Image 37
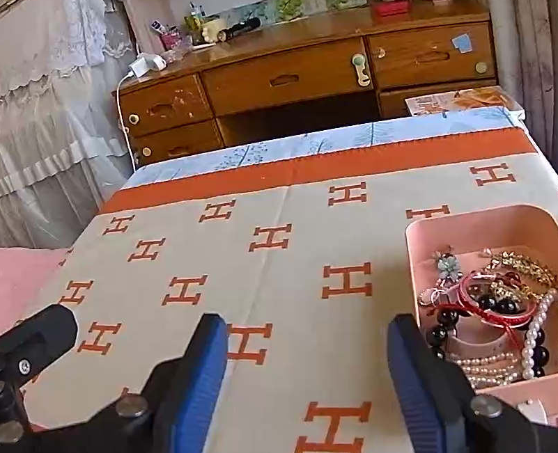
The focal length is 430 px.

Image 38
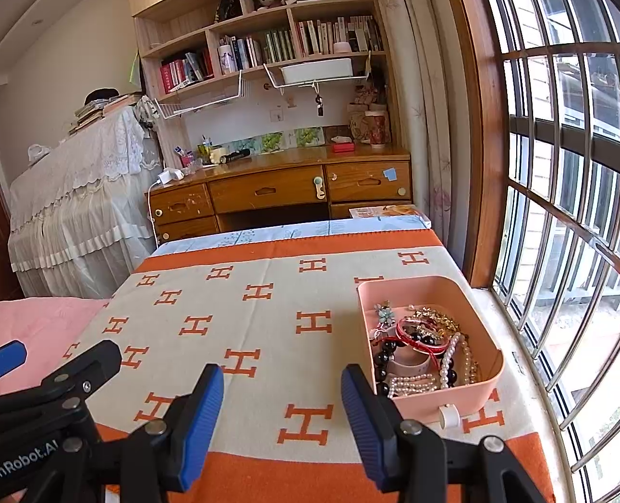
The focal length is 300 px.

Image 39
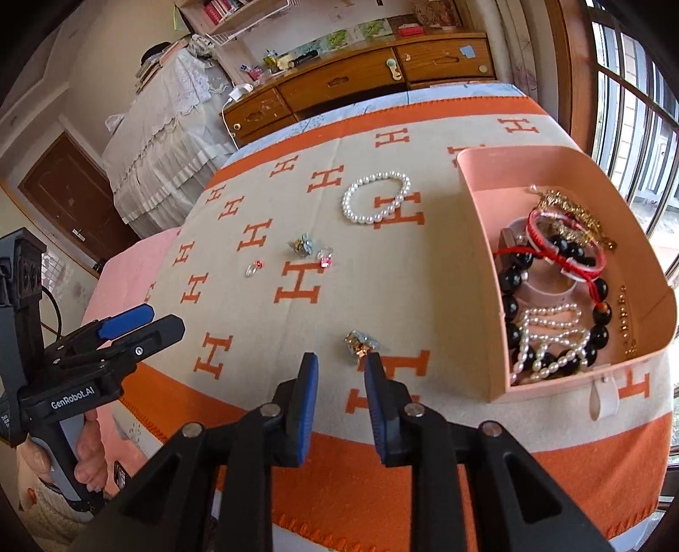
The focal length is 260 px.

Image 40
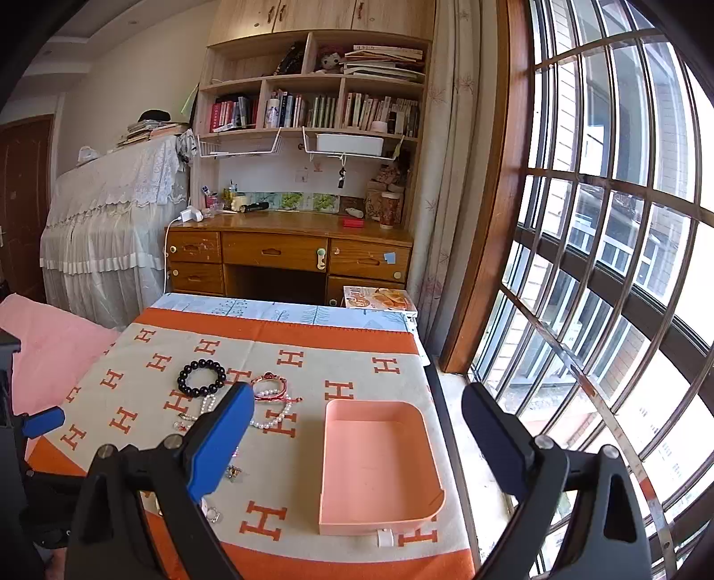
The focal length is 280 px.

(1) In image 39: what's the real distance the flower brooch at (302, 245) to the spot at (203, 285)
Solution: about 15.5cm
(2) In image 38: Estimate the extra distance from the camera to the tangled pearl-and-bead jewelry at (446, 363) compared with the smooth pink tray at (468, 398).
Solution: about 4.4cm
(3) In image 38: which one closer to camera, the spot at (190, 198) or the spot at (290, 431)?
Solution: the spot at (290, 431)
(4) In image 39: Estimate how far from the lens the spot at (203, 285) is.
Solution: about 29.4cm
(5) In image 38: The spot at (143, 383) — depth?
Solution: about 29.8cm
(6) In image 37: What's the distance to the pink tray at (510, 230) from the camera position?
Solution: about 33.7cm
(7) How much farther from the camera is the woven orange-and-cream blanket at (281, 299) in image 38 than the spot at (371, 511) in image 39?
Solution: 31.4cm
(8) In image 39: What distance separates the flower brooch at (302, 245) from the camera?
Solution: about 23.1cm
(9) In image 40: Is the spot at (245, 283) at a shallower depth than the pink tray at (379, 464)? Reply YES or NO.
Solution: NO
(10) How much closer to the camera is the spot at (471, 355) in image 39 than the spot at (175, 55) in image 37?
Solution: 127.4cm
